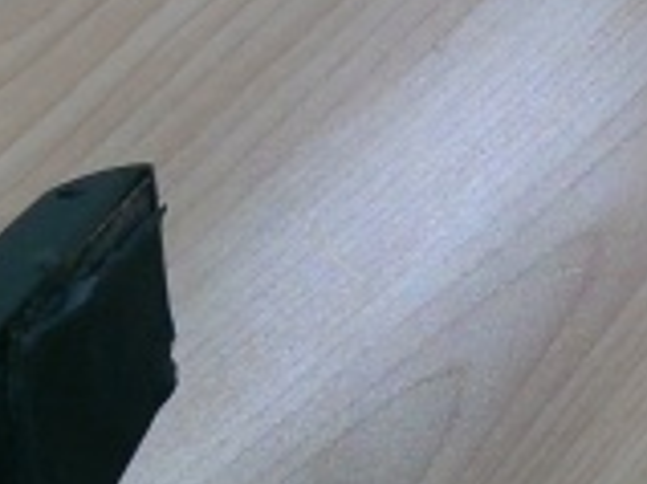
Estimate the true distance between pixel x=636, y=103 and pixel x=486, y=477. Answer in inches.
3in

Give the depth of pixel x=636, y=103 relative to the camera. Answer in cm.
18cm

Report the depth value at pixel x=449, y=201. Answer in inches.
7in

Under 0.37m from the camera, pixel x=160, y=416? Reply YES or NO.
YES

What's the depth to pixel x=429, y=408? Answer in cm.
16cm

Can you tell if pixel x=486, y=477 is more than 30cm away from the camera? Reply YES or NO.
NO

